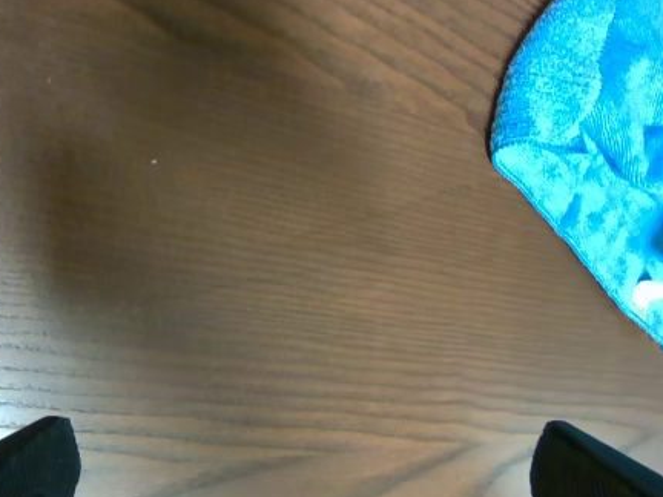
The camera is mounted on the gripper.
Looking at the gripper, is the blue terry at (611, 151) off to its left or its right? Return JSON. -> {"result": "right"}
gripper pushed 0.6 m where it points... still short of the blue terry at (611, 151)? Return JSON. -> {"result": false}
